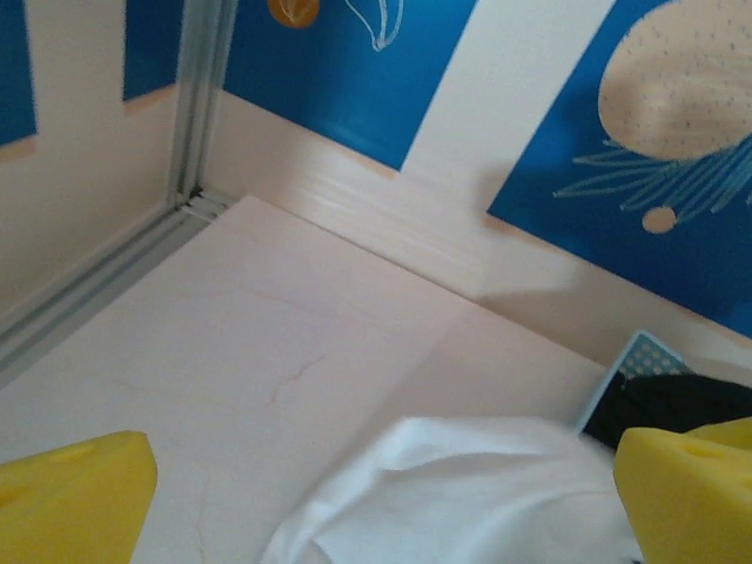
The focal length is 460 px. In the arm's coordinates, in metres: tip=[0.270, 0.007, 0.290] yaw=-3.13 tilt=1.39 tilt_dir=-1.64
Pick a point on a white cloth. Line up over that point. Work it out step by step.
White cloth: at (377, 514)
Spot straight below the gripper: below the picture
Error right in the picture ≈ 0.101 m
Error up in the picture ≈ 0.123 m
Picture right, in the arm's axes = (cos(yaw), sin(yaw)) = (cos(-3.13), sin(-3.13)) = (-1.000, -0.012)
Picture up, in the arm's axes = (-sin(yaw), cos(yaw)) = (0.012, -1.000)
Move = error right × picture right + error up × picture up = 0.101 × (-1.000, -0.012) + 0.123 × (0.012, -1.000) = (-0.100, -0.124) m
Goal = tip + move = (0.270, 0.007) + (-0.100, -0.124) = (0.170, -0.117) m
Distance to move = √((-0.100)² + (-0.124)²) = 0.159 m
Lined up already (within 0.02 m)? 0.159 ≥ 0.02, so no
